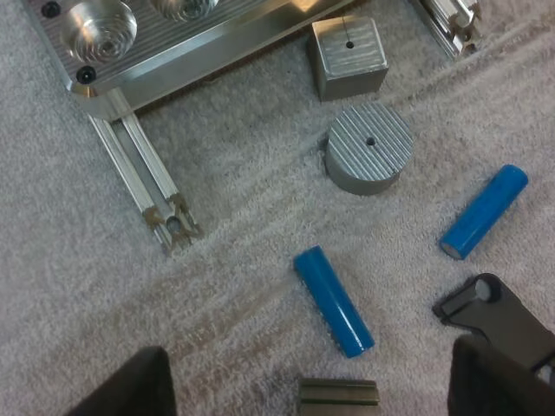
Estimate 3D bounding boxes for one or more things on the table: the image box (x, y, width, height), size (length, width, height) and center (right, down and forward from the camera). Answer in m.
round metal cylinder: [325, 103, 88, 92]; [0.050, 0.048, 0.028]; [0.054, -0.034, 0.321] m
grooved metal block: [308, 16, 80, 85]; [0.042, 0.042, 0.029]; [0.042, -0.093, 0.337] m

